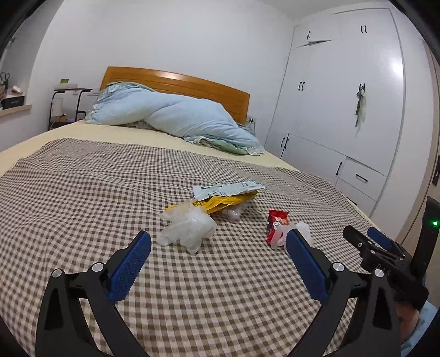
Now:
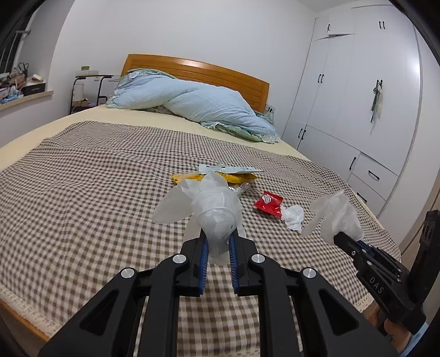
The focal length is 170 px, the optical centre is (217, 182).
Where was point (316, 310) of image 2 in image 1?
on the gripper
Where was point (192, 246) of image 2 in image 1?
on the gripper
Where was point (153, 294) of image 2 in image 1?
on the gripper
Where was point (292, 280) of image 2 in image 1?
on the gripper
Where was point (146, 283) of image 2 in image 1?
on the gripper
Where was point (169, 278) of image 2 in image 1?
on the gripper
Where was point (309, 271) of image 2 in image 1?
on the gripper
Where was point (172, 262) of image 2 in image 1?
on the gripper
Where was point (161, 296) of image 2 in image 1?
on the gripper
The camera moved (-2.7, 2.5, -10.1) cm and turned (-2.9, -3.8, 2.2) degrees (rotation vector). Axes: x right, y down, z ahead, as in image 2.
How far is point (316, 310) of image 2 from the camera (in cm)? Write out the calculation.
Same point in image 1: it moves with the camera, so can't triangulate
Depth ≈ 4.0 cm
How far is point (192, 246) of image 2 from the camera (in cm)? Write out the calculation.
Same point in image 1: it moves with the camera, so can't triangulate
Depth ≈ 8.5 cm
